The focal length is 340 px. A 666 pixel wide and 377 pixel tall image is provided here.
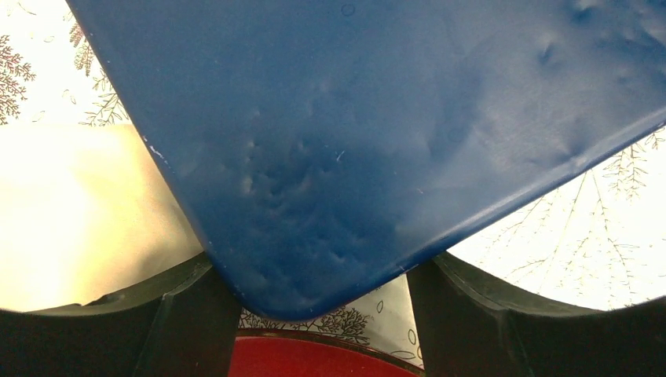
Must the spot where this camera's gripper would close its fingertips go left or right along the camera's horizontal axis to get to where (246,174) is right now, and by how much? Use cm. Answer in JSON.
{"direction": "left", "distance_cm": 2.4}

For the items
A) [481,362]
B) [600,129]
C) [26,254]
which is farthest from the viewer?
[26,254]

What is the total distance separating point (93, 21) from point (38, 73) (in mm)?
94

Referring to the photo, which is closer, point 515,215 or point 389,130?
point 389,130

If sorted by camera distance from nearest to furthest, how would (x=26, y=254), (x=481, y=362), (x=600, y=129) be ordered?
1. (x=481, y=362)
2. (x=600, y=129)
3. (x=26, y=254)

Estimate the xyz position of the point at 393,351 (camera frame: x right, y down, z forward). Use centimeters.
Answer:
(2.6, 7.1, 15.0)

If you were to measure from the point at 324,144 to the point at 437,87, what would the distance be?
0.04m

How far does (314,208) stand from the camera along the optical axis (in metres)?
0.10

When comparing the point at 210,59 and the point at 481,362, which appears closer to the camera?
the point at 481,362

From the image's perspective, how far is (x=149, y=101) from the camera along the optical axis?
0.337 feet

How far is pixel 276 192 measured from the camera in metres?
0.10

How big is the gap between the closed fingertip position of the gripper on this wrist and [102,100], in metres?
0.13

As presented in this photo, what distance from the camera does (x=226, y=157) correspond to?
0.10 meters

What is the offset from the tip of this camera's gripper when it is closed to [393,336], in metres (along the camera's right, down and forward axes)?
(0.028, 0.046, 0.001)

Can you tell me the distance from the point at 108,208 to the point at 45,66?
0.11 m

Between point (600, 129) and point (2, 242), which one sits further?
point (2, 242)

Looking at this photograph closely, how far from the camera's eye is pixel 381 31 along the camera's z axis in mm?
102

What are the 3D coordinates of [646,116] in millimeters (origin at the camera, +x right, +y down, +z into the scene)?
(88, -21, 94)

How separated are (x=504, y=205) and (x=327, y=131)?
2.16 inches

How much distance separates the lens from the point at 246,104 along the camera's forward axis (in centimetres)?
10.1

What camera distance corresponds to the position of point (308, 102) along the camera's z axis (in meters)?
0.10

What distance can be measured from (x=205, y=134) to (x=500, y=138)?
8.6 cm

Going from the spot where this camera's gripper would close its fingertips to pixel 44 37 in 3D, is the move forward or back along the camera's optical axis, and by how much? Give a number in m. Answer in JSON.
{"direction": "forward", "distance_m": 0.021}

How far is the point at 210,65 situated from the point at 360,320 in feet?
0.39

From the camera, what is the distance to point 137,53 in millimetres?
105

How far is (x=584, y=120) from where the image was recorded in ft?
0.31

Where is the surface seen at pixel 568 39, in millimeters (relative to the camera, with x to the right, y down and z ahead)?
(68, -44, 97)
